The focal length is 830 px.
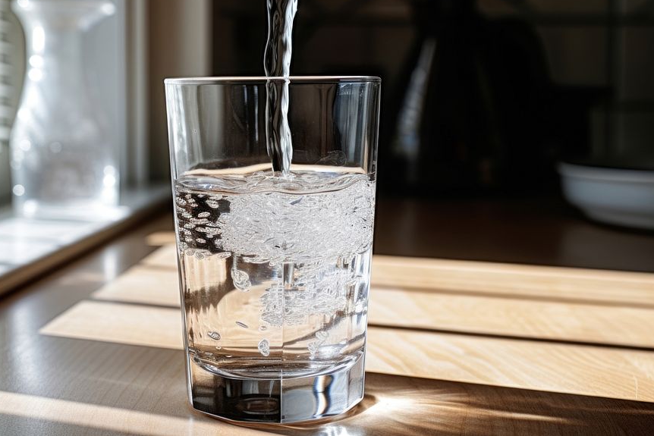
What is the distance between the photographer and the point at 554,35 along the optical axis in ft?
4.71

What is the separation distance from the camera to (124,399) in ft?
1.40

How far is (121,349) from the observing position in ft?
1.69

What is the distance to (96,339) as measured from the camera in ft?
1.77

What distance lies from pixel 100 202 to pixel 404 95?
468mm

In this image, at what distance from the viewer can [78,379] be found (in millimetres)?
459

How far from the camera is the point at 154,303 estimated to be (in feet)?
2.07

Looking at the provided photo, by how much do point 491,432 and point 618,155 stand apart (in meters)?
0.98

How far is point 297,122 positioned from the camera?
1.28 ft

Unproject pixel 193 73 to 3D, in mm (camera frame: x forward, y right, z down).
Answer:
(1262, -202, -219)

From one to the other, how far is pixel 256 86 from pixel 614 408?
0.24m

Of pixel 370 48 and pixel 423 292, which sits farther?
pixel 370 48

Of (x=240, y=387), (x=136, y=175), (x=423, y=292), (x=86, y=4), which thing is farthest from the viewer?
(x=136, y=175)

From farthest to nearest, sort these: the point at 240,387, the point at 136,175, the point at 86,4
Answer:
the point at 136,175 → the point at 86,4 → the point at 240,387

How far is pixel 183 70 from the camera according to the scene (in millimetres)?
1267

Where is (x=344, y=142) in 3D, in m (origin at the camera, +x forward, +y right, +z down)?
(0.40, 0.01, -0.04)

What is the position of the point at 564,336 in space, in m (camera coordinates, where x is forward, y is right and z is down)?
(0.56, 0.16, 0.08)

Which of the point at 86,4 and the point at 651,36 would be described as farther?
the point at 651,36

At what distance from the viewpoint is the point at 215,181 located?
0.39m

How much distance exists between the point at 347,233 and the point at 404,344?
158 millimetres

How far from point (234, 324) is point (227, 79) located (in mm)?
113

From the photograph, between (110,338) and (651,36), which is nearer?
(110,338)

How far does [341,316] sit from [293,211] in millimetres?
60
